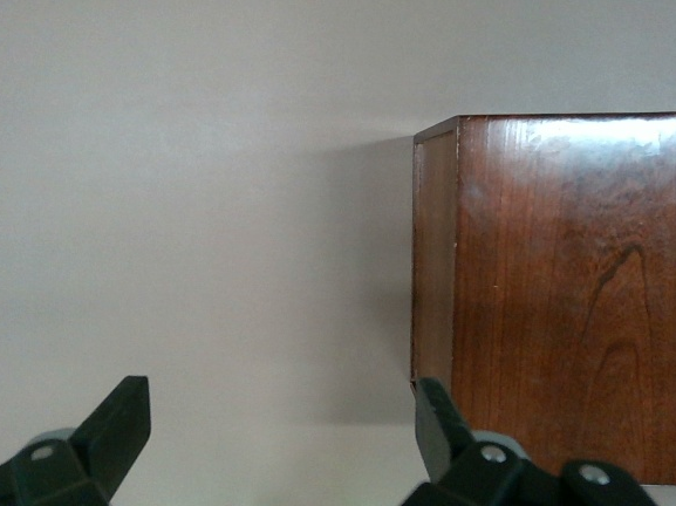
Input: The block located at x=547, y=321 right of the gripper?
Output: Yes.
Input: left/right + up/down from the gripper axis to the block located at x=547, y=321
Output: Right by 0.224 meters / down by 0.042 meters.
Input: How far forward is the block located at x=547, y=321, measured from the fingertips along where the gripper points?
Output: 0.242 meters.
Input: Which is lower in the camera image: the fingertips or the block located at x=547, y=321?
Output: The fingertips.
